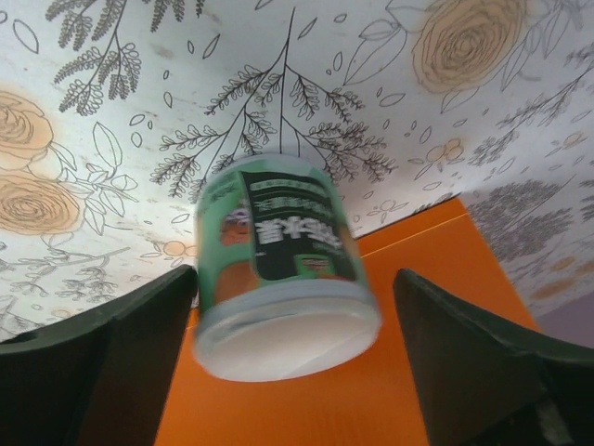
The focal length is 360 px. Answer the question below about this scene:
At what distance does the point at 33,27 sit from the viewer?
0.099 meters

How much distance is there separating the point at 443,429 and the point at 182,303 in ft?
0.309

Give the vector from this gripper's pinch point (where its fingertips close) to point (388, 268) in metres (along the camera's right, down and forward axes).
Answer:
(0.051, 0.003, 0.043)

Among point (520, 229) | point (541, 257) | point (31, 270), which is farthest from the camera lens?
point (541, 257)

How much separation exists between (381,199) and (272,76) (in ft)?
0.292

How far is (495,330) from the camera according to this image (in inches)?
3.20

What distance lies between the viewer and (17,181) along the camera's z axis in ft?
0.450

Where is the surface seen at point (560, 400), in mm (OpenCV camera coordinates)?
(40, 26, 54)

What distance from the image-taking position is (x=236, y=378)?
141 mm

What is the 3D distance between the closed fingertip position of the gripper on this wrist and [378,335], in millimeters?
61

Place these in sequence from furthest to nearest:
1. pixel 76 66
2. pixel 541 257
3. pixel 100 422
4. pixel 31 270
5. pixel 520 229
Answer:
1. pixel 541 257
2. pixel 520 229
3. pixel 31 270
4. pixel 76 66
5. pixel 100 422

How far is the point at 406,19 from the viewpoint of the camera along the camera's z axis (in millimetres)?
116

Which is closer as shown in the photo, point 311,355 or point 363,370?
point 311,355

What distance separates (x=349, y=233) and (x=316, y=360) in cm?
5.0

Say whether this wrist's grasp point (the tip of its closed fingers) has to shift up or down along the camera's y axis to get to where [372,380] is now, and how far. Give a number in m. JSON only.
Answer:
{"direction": "down", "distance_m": 0.052}

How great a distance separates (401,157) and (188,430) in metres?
0.181

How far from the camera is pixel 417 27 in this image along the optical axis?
0.119 metres

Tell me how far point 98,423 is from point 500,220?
0.228m

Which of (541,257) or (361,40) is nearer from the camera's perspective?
(361,40)

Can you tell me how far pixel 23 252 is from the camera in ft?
0.552

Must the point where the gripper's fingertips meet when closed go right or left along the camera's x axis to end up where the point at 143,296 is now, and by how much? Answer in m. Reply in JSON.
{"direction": "left", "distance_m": 0.042}

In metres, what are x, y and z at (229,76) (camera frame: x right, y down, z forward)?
(-0.023, -0.051, 0.121)

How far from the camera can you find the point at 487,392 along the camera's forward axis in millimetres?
73

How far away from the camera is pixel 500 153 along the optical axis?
175 mm

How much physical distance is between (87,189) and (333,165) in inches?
4.07

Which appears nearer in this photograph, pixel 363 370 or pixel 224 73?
pixel 224 73

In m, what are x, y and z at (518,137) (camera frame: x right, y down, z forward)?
(0.103, -0.042, 0.168)
